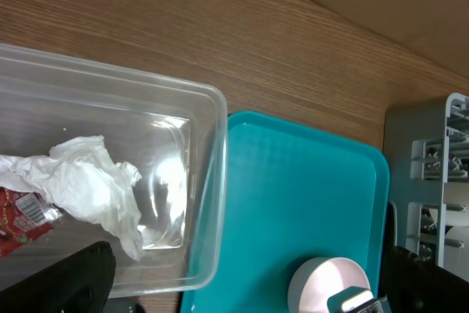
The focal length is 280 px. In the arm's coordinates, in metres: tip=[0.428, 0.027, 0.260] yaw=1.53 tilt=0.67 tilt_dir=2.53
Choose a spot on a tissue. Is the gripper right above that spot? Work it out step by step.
Tissue: at (76, 177)
Where the gripper would land: (161, 203)
Error right in the picture ≈ -0.082 m
Error up in the picture ≈ 0.029 m
Picture right, in the arm's axes = (cos(yaw), sin(yaw)) = (cos(1.53), sin(1.53)) = (0.041, 0.999)
Picture up, in the arm's axes = (-sin(yaw), cos(yaw)) = (-0.999, 0.041)
Move = error right × picture right + error up × picture up = -0.082 × (0.041, 0.999) + 0.029 × (-0.999, 0.041) = (-0.032, -0.081) m
Target = tip + move = (0.428, 0.027) + (-0.032, -0.081) = (0.396, -0.054) m
Length of the move = √((-0.032)² + (-0.081)²) = 0.087 m
Lined up (within 0.02 m)? 0.087 ≥ 0.02, so no
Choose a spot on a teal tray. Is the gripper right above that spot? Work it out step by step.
Teal tray: at (307, 187)
Where the gripper would land: (161, 203)
Error right in the picture ≈ 0.206 m
Error up in the picture ≈ 0.021 m
Picture right, in the arm's axes = (cos(yaw), sin(yaw)) = (cos(1.53), sin(1.53)) = (0.041, 0.999)
Picture up, in the arm's axes = (-sin(yaw), cos(yaw)) = (-0.999, 0.041)
Move = error right × picture right + error up × picture up = 0.206 × (0.041, 0.999) + 0.021 × (-0.999, 0.041) = (-0.013, 0.207) m
Target = tip + move = (0.428, 0.027) + (-0.013, 0.207) = (0.415, 0.234) m
Length of the move = √((-0.013)² + 0.207²) = 0.207 m
Lined up (within 0.02 m)? 0.207 ≥ 0.02, so no
